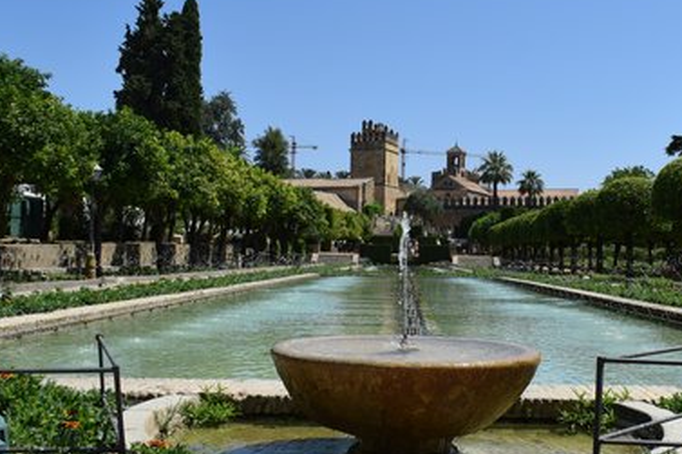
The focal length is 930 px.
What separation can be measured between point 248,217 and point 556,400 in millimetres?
41298

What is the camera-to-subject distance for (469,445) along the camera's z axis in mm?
6068

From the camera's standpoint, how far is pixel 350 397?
4929mm

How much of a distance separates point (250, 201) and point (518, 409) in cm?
3846

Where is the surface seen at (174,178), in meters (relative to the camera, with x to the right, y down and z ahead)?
(-5.99, -1.77, 34.14)

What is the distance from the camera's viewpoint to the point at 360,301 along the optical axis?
2257 cm

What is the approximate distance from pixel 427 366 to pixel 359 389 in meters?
0.40

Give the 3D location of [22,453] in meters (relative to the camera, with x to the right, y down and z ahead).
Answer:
(-1.68, 1.20, 5.08)

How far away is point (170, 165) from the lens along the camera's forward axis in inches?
1314

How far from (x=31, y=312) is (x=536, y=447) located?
9.89 metres

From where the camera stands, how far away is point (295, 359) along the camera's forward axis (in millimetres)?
5116

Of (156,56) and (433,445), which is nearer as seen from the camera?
(433,445)

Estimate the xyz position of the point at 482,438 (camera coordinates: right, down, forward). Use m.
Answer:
(0.98, 1.46, 6.37)

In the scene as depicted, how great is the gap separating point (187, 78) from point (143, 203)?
19.0 meters

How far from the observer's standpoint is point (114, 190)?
98.8 ft

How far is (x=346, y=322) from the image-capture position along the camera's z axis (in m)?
16.0

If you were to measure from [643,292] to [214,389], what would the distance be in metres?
15.9

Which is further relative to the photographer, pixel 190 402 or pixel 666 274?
pixel 666 274

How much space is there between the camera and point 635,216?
113 ft

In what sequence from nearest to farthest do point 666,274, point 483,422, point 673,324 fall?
point 483,422 < point 673,324 < point 666,274

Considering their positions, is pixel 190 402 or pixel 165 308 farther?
pixel 165 308

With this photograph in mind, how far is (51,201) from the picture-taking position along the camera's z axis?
38977 mm

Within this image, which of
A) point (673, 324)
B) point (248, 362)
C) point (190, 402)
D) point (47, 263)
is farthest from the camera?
point (47, 263)
